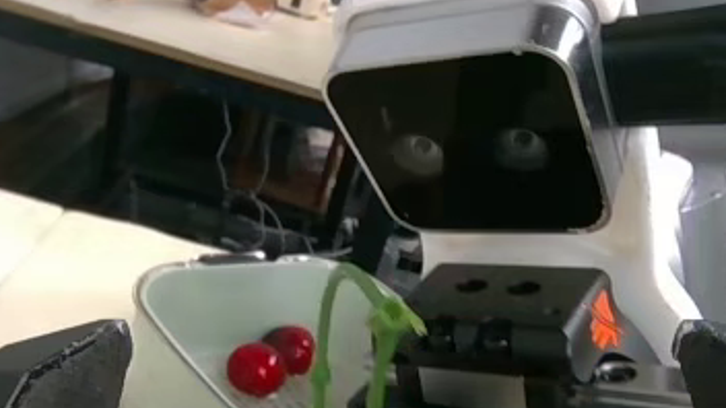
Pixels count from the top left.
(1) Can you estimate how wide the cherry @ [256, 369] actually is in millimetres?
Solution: 30 millimeters
